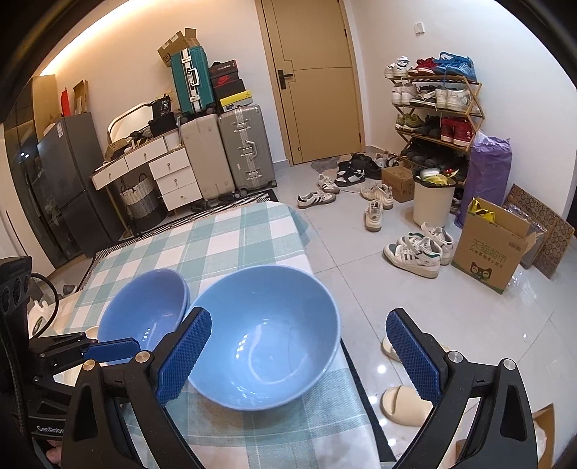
From the camera's viewpoint, is the spot at pixel x=341, y=424 closer in than the spot at pixel x=292, y=158? (Y/N)

Y

From this vantage point, how far off is the spot at pixel x=220, y=306 (m)? Round it.

0.28

Work out how far the spot at pixel x=361, y=367 is from the camera's viewpoint. (Unit: m) Round it.

0.71

